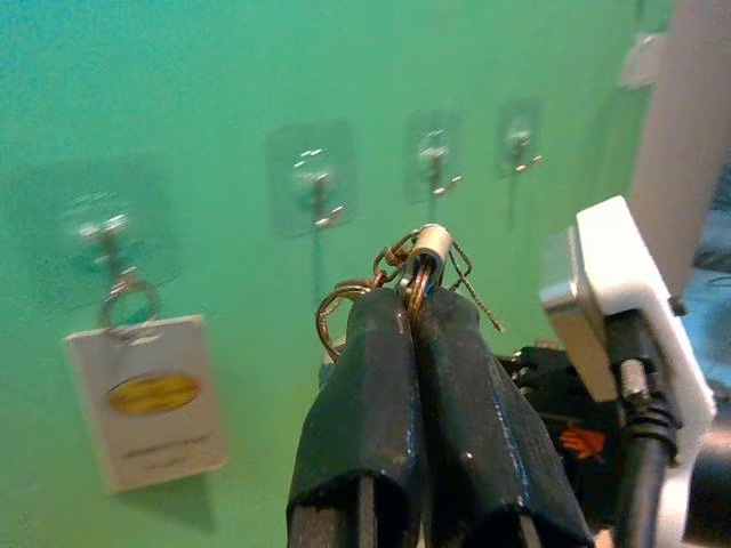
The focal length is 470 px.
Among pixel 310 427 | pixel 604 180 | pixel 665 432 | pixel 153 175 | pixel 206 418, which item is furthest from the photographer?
pixel 604 180

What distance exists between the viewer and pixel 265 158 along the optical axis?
7.95 inches

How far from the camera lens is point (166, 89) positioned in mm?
168

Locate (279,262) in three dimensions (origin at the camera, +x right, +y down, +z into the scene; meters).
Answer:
(-0.043, -0.006, 0.223)

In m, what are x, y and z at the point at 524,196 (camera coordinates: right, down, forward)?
(0.117, -0.058, 0.349)

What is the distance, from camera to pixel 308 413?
69 millimetres

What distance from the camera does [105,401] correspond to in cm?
18.5

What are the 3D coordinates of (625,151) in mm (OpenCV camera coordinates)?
(250, -120, 453)

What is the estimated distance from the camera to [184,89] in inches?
6.76

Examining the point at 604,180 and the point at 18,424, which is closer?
the point at 18,424

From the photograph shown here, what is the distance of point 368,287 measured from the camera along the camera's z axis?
12.1 centimetres

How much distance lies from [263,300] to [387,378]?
0.165 meters

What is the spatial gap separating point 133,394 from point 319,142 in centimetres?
13.6

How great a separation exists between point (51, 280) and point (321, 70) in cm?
13.6

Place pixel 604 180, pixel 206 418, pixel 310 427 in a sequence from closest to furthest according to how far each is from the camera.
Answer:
pixel 310 427 < pixel 206 418 < pixel 604 180

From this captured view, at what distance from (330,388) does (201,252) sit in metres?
0.143

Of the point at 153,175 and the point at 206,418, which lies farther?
the point at 206,418

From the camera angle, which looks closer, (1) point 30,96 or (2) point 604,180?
(1) point 30,96

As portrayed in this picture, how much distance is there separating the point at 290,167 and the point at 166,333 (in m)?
0.090

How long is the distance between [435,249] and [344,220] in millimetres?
154

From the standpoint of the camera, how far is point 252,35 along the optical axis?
0.596 feet

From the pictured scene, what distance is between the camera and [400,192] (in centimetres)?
26.2

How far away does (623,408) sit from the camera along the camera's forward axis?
96mm
